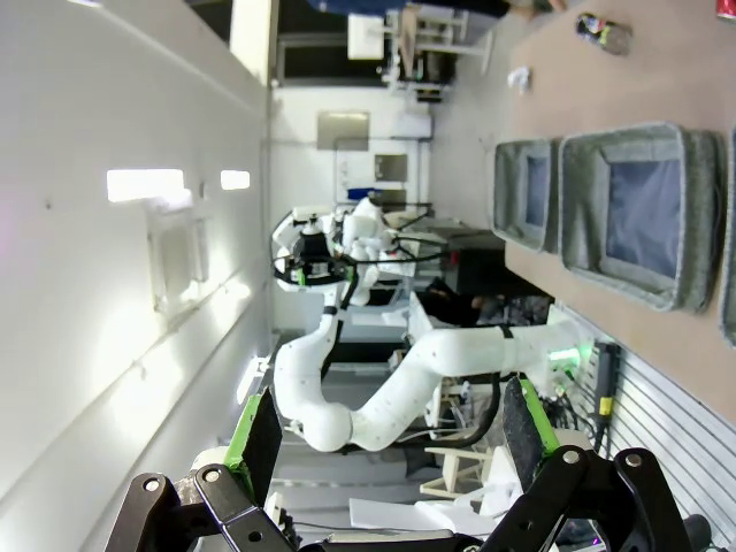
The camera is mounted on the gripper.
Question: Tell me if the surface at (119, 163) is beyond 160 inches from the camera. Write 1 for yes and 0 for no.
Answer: 0

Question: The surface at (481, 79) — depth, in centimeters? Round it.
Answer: I'd say 381 centimeters.

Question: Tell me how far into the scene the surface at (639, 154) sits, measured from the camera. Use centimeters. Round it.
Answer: About 51 centimeters from the camera.

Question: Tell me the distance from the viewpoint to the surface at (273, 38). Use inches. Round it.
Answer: That's 234 inches.

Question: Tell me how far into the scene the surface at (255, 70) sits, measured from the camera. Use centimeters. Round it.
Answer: Around 566 centimeters.

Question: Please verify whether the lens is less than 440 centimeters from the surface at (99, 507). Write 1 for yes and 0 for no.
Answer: 1

